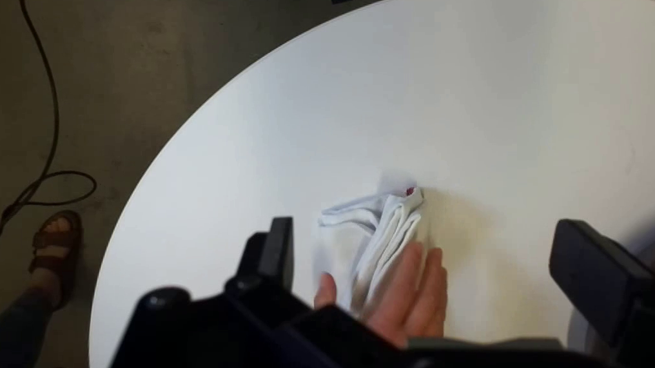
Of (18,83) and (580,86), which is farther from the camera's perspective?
(18,83)

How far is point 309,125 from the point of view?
0.481 meters

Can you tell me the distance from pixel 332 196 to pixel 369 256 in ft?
0.243

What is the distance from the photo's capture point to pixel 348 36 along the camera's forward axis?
17.95 inches

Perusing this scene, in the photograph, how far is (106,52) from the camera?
1341 mm

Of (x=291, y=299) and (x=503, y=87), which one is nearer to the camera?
(x=291, y=299)

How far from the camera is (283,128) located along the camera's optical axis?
48.3 centimetres

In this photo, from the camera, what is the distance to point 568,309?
544 mm

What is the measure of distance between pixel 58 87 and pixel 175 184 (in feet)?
3.575

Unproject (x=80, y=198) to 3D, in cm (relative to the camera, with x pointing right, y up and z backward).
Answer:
(-75.7, -4.4, -146.2)

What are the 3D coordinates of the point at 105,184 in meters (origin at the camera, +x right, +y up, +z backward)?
(-0.676, -0.002, -1.450)

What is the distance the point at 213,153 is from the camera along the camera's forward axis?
1.620 feet

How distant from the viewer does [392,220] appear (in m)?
0.487

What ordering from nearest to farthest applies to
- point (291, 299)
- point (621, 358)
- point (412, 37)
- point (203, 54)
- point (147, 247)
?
point (621, 358), point (291, 299), point (412, 37), point (147, 247), point (203, 54)

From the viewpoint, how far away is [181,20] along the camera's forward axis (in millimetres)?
1317

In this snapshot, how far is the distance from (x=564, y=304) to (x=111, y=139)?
1.288m

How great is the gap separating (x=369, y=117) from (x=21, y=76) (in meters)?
1.292

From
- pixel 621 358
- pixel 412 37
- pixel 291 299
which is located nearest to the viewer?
pixel 621 358

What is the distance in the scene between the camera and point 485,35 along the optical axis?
0.455m

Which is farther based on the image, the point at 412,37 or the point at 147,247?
the point at 147,247

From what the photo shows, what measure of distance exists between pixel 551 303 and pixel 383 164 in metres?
0.259

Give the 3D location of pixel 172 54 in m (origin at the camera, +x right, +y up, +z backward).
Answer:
(-0.437, 0.366, -1.341)

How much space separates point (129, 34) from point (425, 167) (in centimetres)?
113.5
